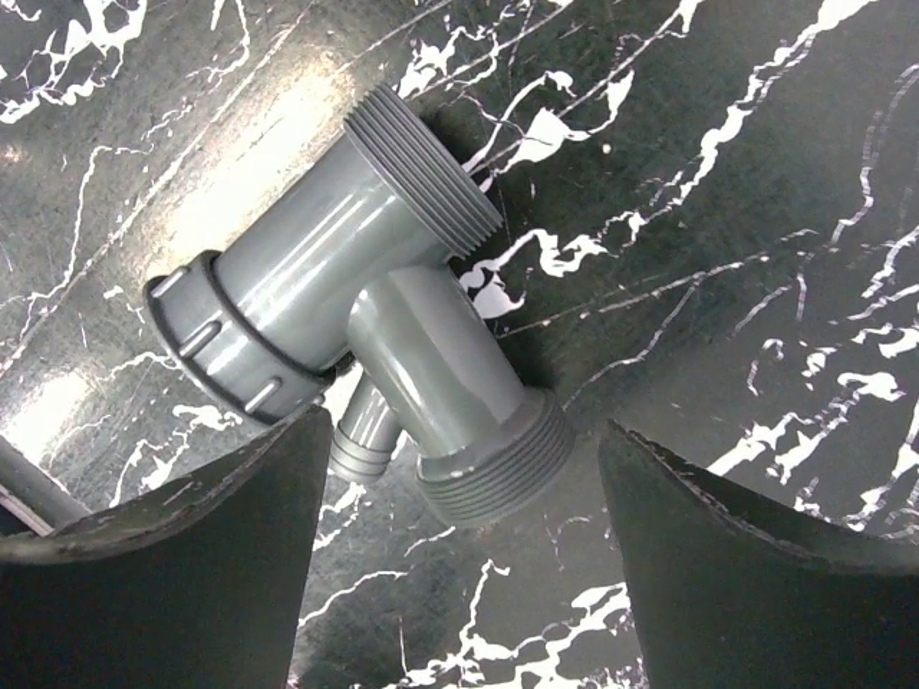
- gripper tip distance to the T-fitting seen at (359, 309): 49 mm
